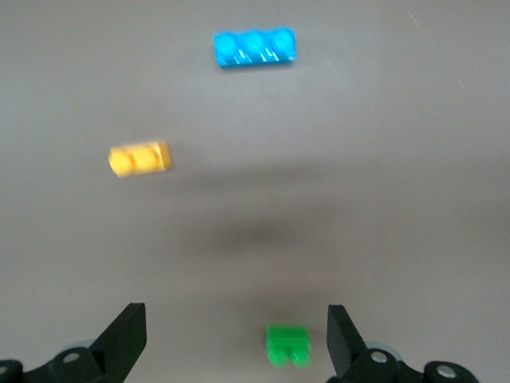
Laterally, the block near 149,157 lies away from the gripper tips by 13 cm left.
Measured along the approach axis, the fingertips are short of the blue three-stud brick by 21 cm.
The forward distance from the fingertips along the approach axis to the block near 149,157 is 24 cm.
Depth aside, aligning with the blue three-stud brick needs a move of 1 cm right and 21 cm up.
